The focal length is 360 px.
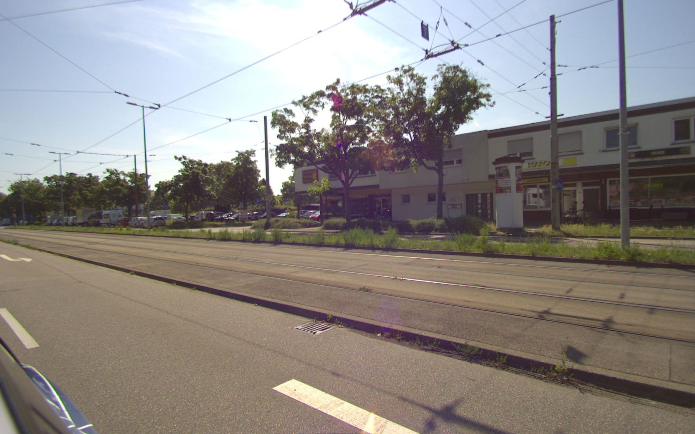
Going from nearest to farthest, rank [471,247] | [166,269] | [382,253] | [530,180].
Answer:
[166,269] → [471,247] → [382,253] → [530,180]

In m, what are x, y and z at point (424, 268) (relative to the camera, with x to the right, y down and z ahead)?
(2.05, 1.28, 8.99)

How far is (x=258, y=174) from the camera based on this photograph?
47.8 m

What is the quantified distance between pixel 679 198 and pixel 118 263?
29.8 meters

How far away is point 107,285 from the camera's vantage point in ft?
28.1

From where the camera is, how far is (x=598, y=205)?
25293 mm

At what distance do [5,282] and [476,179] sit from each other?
2697cm

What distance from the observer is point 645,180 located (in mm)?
26607

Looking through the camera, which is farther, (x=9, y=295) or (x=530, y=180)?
(x=530, y=180)

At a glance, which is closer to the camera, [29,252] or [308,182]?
[29,252]

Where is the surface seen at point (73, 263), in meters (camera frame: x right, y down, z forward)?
(-9.79, 1.69, 13.17)

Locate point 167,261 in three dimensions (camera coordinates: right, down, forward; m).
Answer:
(-5.91, 1.50, 12.24)

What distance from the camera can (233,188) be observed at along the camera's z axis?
158ft

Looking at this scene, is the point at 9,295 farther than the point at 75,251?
No

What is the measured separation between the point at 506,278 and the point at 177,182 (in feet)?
156

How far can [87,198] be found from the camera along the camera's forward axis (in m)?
65.0

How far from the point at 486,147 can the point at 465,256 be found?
19.1 m

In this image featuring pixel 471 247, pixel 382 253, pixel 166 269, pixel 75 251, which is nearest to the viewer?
pixel 166 269

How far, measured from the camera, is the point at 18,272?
10912 mm

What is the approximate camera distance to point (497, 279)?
7248mm

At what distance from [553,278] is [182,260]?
428 inches

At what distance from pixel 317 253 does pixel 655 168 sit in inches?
902

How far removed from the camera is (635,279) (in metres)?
6.78
